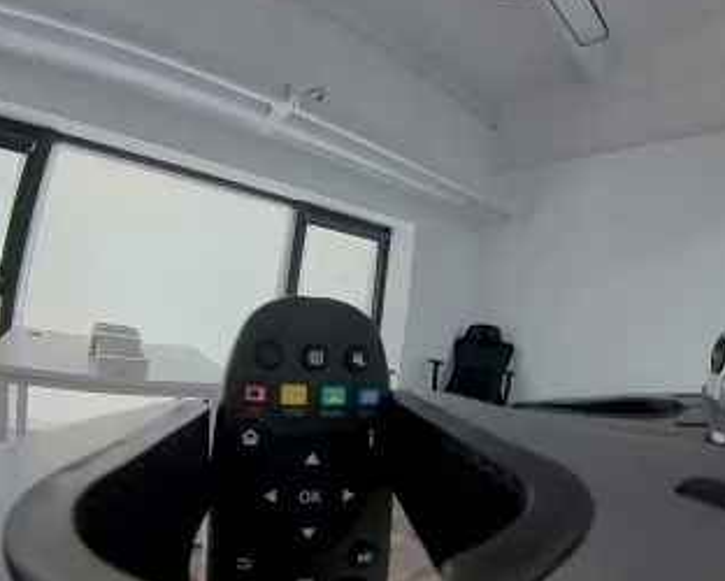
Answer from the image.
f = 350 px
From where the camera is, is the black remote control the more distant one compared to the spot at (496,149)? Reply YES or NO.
NO

